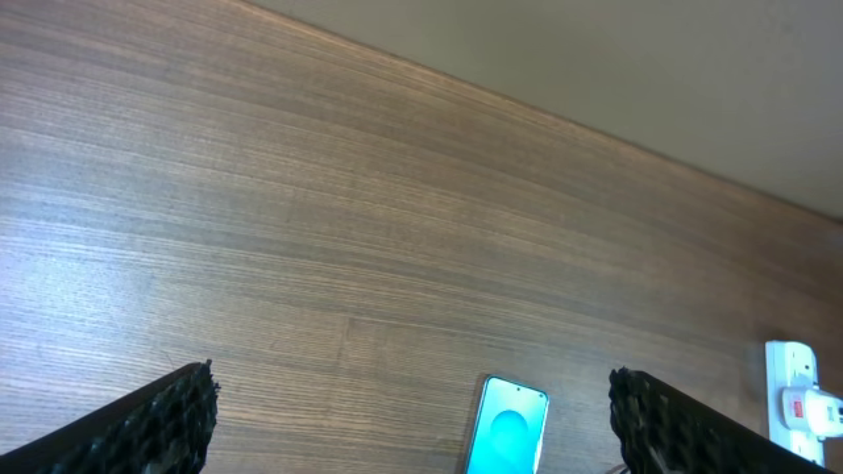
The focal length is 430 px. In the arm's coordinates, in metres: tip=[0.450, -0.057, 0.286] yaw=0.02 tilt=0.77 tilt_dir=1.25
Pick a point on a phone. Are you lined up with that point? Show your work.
Phone: at (507, 428)
Going straight down, the gripper lands at: (314, 361)
Error right in the image ≈ 0.183 m
Error up in the image ≈ -0.062 m
Image right, in the arm's axes = (cos(yaw), sin(yaw)) = (cos(0.02), sin(0.02)) = (1.000, 0.020)
Image up, in the arm's axes = (-sin(yaw), cos(yaw)) = (-0.020, 1.000)
Move = error right × image right + error up × image up = 0.183 × (1.000, 0.020) + (-0.062) × (-0.020, 1.000) = (0.184, -0.058) m
Goal = tip + move = (0.450, -0.057) + (0.184, -0.058) = (0.634, -0.115) m
Distance to move = √(0.184² + (-0.058)²) = 0.193 m
Lined up (within 0.02 m)? 0.193 ≥ 0.02, so no
